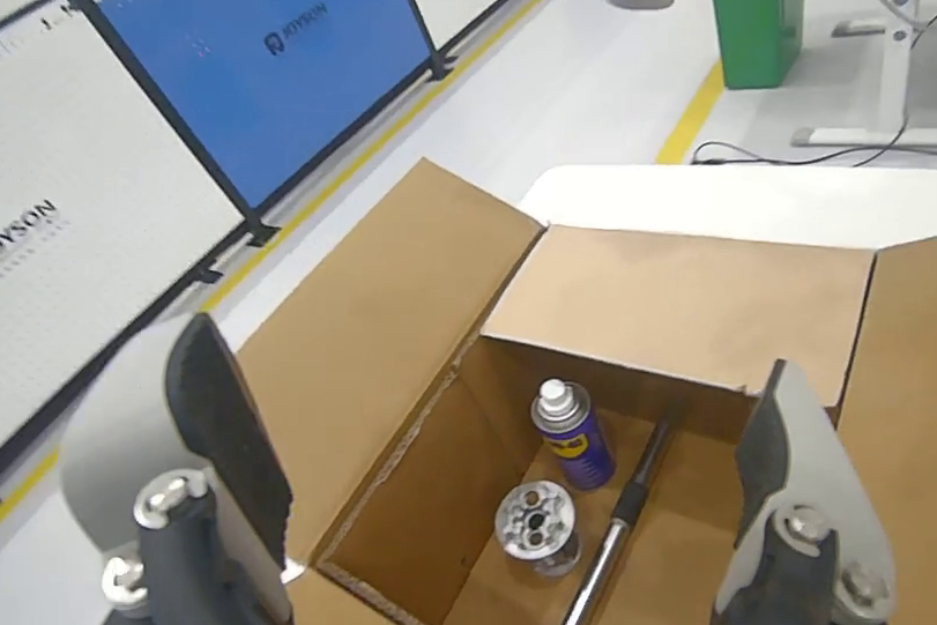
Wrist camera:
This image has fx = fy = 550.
Quick check: width of the blue spray can?
[a] 2.4 in [b] 1.6 in
b

In three-dimensional space, how far apart are the blue spray can at pixel (574, 446) and the metal rod at pixel (617, 520)?
[a] 2.6 in [b] 4.9 in [c] 1.4 in
a

Depth reading at the metal rod?
[a] 16.1 in [b] 34.7 in
a

